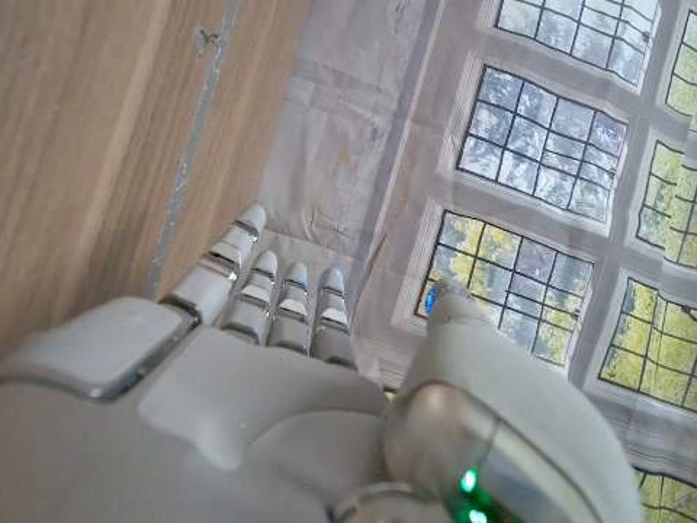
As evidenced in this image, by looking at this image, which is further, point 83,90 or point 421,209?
point 421,209

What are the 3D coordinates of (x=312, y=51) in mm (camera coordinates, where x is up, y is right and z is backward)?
(312, -60, -528)

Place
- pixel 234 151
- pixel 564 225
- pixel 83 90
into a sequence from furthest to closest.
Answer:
pixel 564 225 → pixel 234 151 → pixel 83 90

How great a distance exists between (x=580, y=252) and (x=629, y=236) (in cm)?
9.6

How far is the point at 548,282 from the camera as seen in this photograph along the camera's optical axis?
0.55 m

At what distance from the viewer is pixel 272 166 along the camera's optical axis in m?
0.50

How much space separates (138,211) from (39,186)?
0.232 ft

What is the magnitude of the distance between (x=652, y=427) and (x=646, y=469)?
66 millimetres

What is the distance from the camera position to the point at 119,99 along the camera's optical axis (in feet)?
0.48

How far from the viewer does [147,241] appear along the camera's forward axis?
0.20 meters

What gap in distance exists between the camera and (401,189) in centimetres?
52.3

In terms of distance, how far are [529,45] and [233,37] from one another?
0.52 m

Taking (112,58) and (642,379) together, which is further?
(642,379)

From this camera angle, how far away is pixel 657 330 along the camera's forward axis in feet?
2.01

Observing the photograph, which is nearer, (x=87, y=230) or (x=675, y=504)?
(x=87, y=230)

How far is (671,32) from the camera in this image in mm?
623

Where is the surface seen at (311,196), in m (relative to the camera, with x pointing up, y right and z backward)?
(0.093, -0.060, -0.507)

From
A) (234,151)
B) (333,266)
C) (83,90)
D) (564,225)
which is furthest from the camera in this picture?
(564,225)

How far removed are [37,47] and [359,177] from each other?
0.44 metres

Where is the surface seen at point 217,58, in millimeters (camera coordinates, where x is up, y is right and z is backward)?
(141, -100, -240)

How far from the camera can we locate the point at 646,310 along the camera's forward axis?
23.15 inches

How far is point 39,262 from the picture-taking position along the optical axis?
0.12m

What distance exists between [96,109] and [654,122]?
80.5cm
